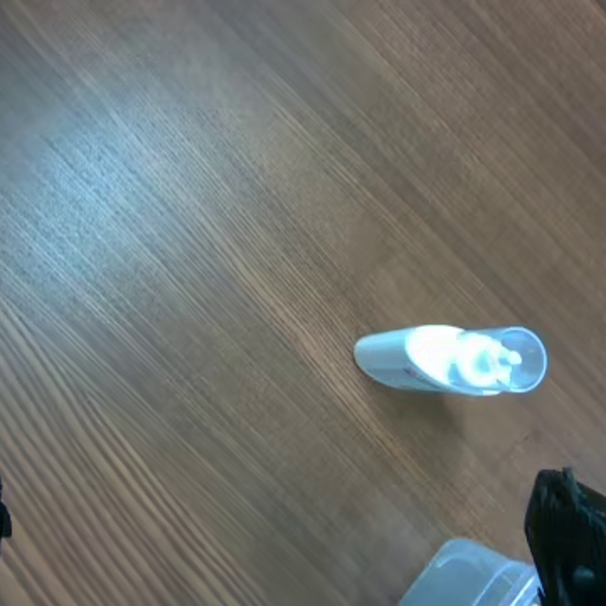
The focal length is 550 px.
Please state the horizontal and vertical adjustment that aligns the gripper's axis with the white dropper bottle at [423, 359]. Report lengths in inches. right: 3.2 inches; down: 3.1 inches
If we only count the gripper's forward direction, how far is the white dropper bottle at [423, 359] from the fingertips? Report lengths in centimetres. around 17.2 centimetres
